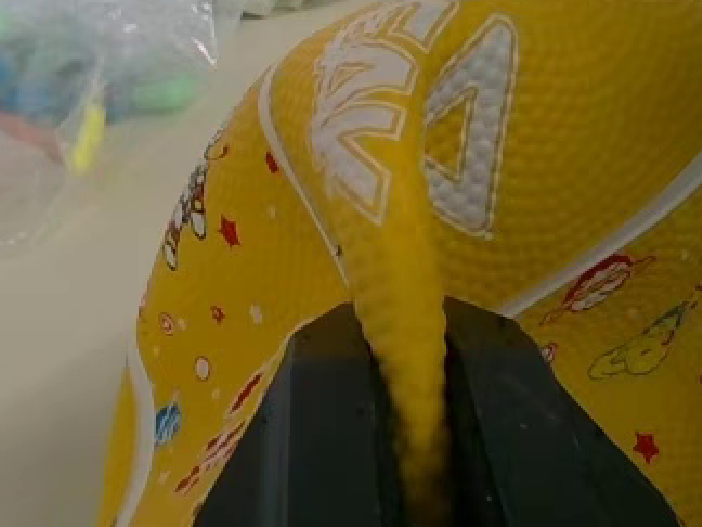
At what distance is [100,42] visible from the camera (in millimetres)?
421

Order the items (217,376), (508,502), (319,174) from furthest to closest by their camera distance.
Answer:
(217,376) → (319,174) → (508,502)

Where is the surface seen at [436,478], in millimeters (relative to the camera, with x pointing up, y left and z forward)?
(-18, -7, 72)

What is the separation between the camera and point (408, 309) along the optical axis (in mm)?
75

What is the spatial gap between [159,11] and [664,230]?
378mm

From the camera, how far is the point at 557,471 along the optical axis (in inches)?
2.60

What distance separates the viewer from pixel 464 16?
0.351ft

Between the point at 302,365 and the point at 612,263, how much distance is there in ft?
0.22

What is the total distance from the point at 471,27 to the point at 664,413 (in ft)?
0.24

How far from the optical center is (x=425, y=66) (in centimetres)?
9.9

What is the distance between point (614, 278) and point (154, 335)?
3.02 inches

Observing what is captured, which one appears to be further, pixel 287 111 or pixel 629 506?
pixel 287 111

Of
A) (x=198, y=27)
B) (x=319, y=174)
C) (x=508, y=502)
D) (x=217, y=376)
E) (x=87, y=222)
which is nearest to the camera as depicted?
(x=508, y=502)

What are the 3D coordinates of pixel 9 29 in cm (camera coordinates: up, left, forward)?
(11.7, 17.1, 41.8)

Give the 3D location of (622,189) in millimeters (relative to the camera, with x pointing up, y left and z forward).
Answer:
(10, -38, 123)

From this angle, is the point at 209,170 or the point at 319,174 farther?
the point at 209,170

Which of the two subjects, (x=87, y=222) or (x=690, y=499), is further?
(x=87, y=222)

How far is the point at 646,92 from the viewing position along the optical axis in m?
0.12

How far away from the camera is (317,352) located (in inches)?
2.96

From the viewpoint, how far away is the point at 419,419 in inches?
2.88

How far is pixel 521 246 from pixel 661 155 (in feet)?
0.09

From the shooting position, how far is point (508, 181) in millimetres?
113
